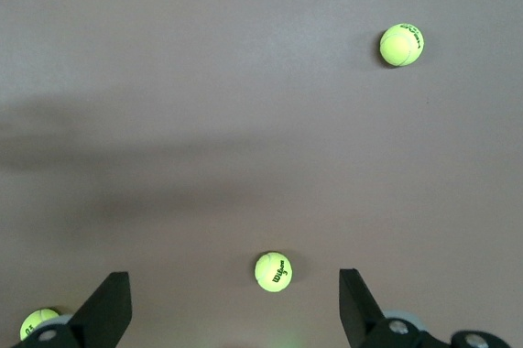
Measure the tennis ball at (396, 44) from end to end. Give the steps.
Real size: about 6.5 cm
Edges: (380, 44), (423, 44)
Size in the image = 423 - 380 = 43 px
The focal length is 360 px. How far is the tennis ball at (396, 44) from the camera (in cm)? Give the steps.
Distance from the camera = focal length * real size / size in the image = 360 * 6.5 / 43 = 54.4 cm
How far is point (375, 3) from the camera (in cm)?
59.7
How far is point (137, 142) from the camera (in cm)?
64.6
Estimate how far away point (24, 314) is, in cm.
71.1
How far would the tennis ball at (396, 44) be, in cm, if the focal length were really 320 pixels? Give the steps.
Distance from the camera = focal length * real size / size in the image = 320 * 6.5 / 43 = 48.4 cm
